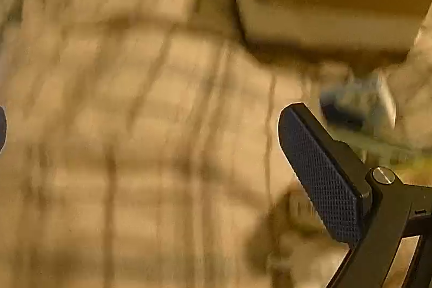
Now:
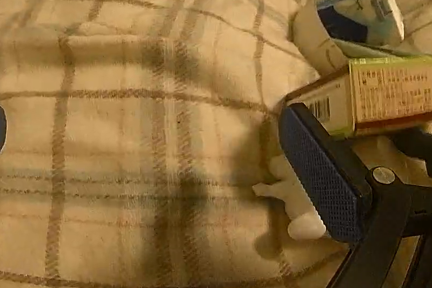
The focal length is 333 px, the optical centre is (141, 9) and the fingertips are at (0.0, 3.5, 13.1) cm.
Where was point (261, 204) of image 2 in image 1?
[267, 276]
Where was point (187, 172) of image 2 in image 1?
[209, 254]
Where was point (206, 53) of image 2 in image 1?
[226, 160]
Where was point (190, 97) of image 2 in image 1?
[212, 196]
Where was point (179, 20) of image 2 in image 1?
[203, 129]
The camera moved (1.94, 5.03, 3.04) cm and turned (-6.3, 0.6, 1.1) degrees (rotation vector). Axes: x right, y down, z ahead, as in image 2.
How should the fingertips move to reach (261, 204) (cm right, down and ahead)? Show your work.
Same point in image 1: (267, 276)
Lens distortion: too large to triangulate
Estimated depth ~ 12.6 cm
Right of the camera ~ 5.5 cm
Down from the camera ~ 8.9 cm
From the fingertips = (right, down, depth) - fingertips = (5.5, 8.9, 12.6) - (0.0, 3.5, 13.1) = (5.5, 5.4, -0.5) cm
Between the fingers? no
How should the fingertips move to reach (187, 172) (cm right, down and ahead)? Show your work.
Same point in image 1: (209, 254)
Lens distortion: too large to triangulate
Estimated depth ~ 13.2 cm
Right of the camera ~ 2.0 cm
Down from the camera ~ 7.1 cm
From the fingertips = (right, down, depth) - fingertips = (2.0, 7.1, 13.2) - (0.0, 3.5, 13.1) = (2.0, 3.6, 0.1) cm
Between the fingers? no
